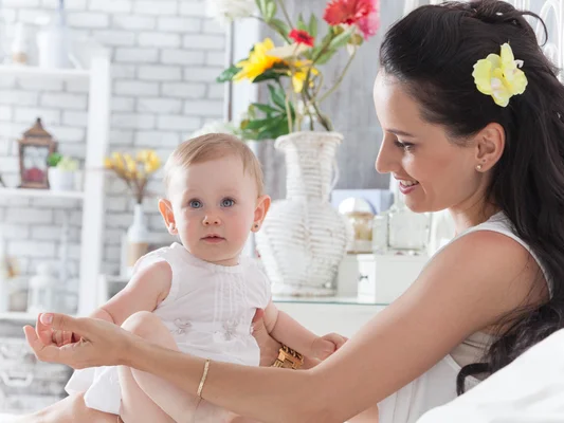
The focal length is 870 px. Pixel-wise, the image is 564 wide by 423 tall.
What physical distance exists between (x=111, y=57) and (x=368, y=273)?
3.67 metres

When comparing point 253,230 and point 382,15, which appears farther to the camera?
point 382,15

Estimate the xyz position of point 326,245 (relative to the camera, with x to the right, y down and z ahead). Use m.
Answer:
(0.14, 0.11, 2.67)

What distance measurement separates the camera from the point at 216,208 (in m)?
1.56

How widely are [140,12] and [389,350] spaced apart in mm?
4915

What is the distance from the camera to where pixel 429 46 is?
130 cm

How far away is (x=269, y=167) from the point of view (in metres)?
3.59

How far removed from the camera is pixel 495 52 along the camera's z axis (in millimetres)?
1331

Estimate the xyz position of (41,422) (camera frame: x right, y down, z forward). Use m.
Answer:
(-0.41, 0.36, 1.48)

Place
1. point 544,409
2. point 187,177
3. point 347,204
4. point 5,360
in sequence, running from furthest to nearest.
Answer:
1. point 5,360
2. point 347,204
3. point 187,177
4. point 544,409

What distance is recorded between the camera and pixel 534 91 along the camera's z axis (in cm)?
132

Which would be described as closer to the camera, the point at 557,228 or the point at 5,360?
the point at 557,228

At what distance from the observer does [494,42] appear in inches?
52.4

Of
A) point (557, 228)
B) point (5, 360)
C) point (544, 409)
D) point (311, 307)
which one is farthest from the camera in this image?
point (5, 360)

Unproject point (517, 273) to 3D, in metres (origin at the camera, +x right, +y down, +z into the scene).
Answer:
(0.34, 0.09, 1.25)

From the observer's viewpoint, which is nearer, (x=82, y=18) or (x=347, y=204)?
(x=347, y=204)

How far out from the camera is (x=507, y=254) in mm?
1238

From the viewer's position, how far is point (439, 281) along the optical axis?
3.98ft

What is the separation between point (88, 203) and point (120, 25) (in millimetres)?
1326

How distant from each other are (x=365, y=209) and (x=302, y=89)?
60cm

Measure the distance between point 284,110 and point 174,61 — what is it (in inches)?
115

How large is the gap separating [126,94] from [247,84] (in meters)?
2.02

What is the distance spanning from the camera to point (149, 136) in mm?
5720
